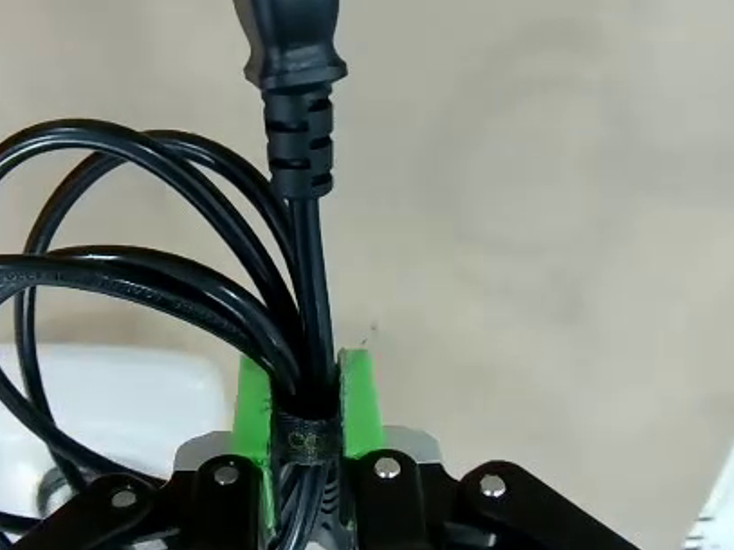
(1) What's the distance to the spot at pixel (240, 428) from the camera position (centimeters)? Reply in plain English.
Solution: Its depth is about 11.8cm.
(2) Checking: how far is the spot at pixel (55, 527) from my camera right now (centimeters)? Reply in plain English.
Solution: The depth is 8.9cm.
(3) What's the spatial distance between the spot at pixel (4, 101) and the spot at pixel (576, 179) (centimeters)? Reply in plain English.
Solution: My estimate is 31.6cm.
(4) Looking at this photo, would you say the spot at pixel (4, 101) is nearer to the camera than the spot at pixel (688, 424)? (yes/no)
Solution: yes
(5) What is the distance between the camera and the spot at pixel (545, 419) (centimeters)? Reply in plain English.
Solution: It's about 39.8cm away.
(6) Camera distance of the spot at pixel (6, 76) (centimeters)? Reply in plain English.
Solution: It's 30.6cm away.
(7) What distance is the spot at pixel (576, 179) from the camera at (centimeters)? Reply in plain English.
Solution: Approximately 33.8cm.
